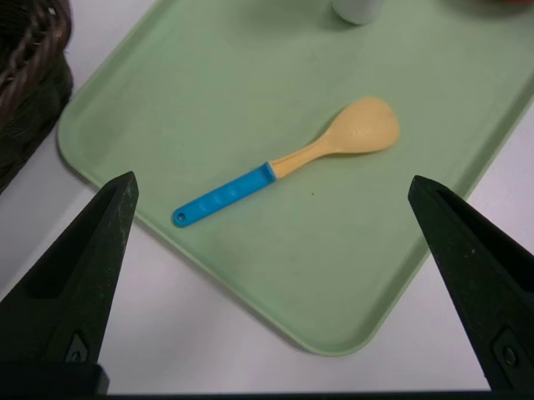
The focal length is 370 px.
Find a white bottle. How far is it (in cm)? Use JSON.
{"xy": [359, 11], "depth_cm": 27.3}
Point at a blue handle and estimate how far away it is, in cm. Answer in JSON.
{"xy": [259, 179], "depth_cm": 25.6}
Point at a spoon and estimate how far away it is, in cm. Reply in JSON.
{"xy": [362, 132], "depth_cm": 26.3}
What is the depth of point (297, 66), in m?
0.281
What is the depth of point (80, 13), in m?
0.298
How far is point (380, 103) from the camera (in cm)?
27.3
